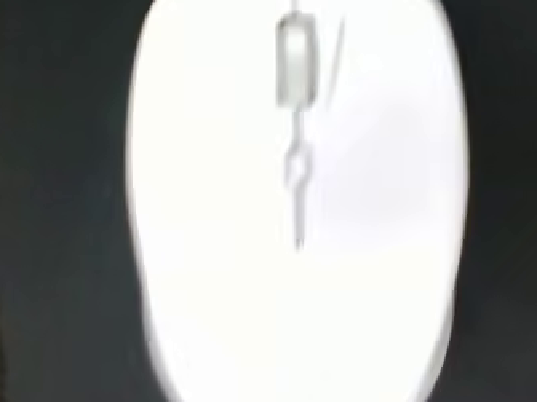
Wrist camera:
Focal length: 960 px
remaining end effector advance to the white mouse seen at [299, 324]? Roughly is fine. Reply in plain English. In the pointing direction, the distance still to close between the jaws and the white mouse seen at [299, 324] is 0.07m.
